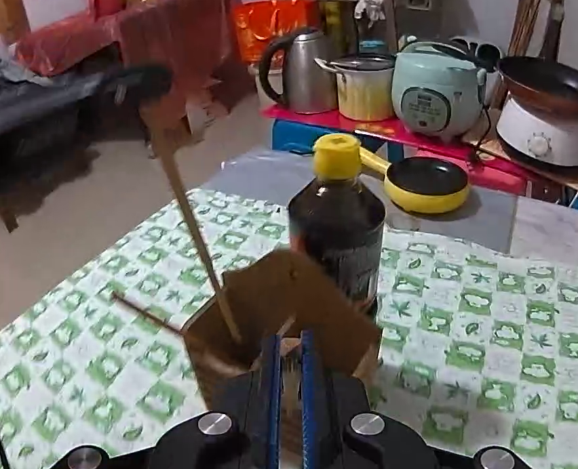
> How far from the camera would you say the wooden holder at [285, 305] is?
Close to 0.33 meters.
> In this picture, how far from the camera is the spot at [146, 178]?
1.86 meters.
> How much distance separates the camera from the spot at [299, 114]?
Roughly 1.09 meters.
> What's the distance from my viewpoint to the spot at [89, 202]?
I'd estimate 1.77 meters.
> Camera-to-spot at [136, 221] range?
1.61 meters.
